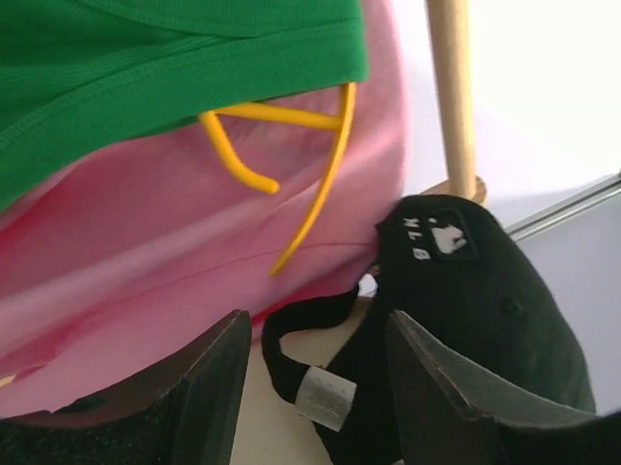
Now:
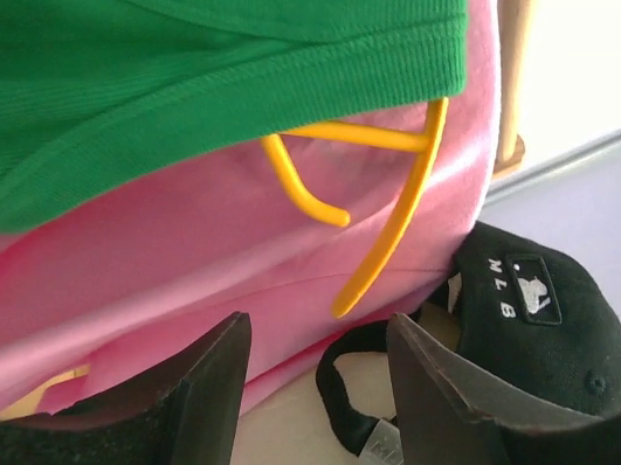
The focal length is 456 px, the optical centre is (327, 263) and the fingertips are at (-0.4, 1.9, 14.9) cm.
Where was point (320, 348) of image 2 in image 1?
[263, 316]
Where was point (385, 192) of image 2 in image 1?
[314, 171]
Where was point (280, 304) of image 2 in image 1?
[226, 275]
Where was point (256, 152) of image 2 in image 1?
[199, 133]
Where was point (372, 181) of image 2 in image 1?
[301, 162]
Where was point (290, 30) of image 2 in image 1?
[219, 28]
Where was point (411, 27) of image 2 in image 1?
[316, 26]
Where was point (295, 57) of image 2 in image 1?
[224, 48]
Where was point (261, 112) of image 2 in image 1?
[198, 93]
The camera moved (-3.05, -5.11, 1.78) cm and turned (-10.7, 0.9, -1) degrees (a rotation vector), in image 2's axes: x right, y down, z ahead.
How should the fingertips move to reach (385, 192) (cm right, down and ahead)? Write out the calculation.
Match in image 1: (314, 171)
Lens distortion: small
Corrected for the turn = (314, 171) rotated by (10.7, -0.9, 1) degrees = (308, 77)
Shift in y = 77 − 192 = -115 px
Pixels from centre = 77 − 263 = -186 px
Depth = (focal length × move down − pixels from centre × move ahead) ÷ shift = (456 × (-5.11) − (-186) × 1.78) ÷ (-115) = (-2330.16 − (-331.08)) ÷ (-115) = -1999.08 ÷ (-115) = 17.4 cm
Right of the camera = (x − centre x) × depth ÷ focal length = (385 − 327) × 17.4 ÷ 456 = 2.2 cm
Down from the camera = (y − centre y) × depth ÷ focal length = (192 − 263) × 17.4 ÷ 456 = -2.7 cm
From the fingertips = (right, down, depth) − fingertips = (2.2, -2.7, 17.4) − (-0.4, 1.9, 14.9) = (2.6, -4.6, 2.5) cm
Would the fingertips close on that exact spot? no
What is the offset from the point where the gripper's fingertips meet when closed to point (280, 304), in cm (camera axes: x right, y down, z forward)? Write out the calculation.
Match in image 1: (226, 275)
Lens distortion: small
Corrected for the turn = (226, 275) rotated by (10.7, -0.9, 1) degrees = (218, 187)
Shift in y = 187 − 304 = -117 px
Pixels from centre = 187 − 263 = -76 px
Depth = (focal length × move down − pixels from centre × move ahead) ÷ shift = (456 × (-5.11) − (-76) × 1.78) ÷ (-117) = (-2330.16 − (-135.28)) ÷ (-117) = -2194.88 ÷ (-117) = 18.8 cm
Right of the camera = (x − centre x) × depth ÷ focal length = (280 − 327) × 18.8 ÷ 456 = -1.9 cm
Down from the camera = (y − centre y) × depth ÷ focal length = (304 − 263) × 18.8 ÷ 456 = 1.7 cm
From the fingertips = (right, down, depth) − fingertips = (-1.9, 1.7, 18.8) − (-0.4, 1.9, 14.9) = (-1.5, -0.2, 3.9) cm
Would the fingertips close on that exact spot? no
